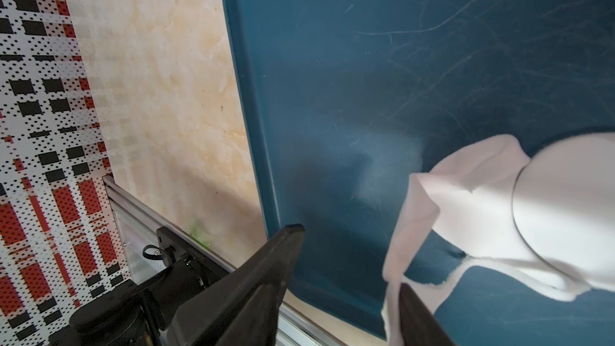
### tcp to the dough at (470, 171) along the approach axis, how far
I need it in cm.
5.1 centimetres forward.

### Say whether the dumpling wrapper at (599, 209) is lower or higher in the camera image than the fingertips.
The dumpling wrapper at (599, 209) is higher in the camera image.

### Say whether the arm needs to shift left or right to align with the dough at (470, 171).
My answer: right.

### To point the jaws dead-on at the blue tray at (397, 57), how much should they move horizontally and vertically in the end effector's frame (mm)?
It's 36 millimetres to the right and 73 millimetres up.

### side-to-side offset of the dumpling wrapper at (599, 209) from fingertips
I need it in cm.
About 11.6 centimetres to the right, I think.

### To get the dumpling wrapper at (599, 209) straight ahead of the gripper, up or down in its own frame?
The gripper should go up.

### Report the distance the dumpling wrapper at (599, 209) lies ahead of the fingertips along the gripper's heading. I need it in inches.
I'd say 1.1 inches.

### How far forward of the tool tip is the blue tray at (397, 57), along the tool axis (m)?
Estimated 0.086 metres.

